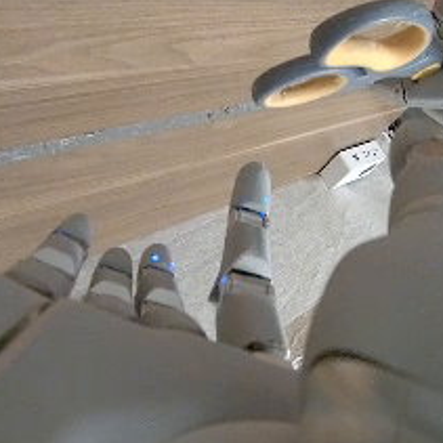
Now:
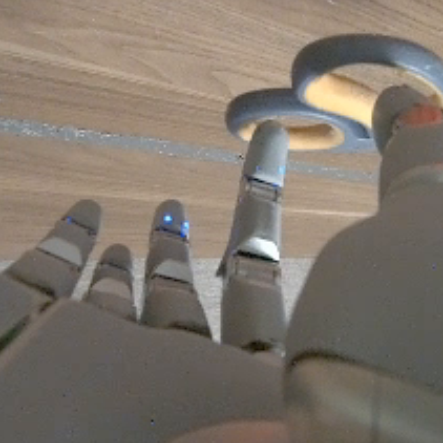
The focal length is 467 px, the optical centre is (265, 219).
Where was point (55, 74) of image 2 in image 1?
[34, 96]
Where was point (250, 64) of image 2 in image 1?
[204, 26]
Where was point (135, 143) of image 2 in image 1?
[115, 134]
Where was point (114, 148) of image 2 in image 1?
[97, 145]
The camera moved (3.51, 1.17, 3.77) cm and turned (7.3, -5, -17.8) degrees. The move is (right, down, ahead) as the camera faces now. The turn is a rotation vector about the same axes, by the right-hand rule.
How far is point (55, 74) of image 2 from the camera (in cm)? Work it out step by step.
In image 1: (34, 96)
Lens distortion: small, but non-square pixels can throw off triangulation
Estimated depth ≈ 32.7 cm
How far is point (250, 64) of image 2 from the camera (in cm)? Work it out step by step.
In image 1: (204, 26)
Lens distortion: small, but non-square pixels can throw off triangulation
Estimated depth ≈ 36.8 cm
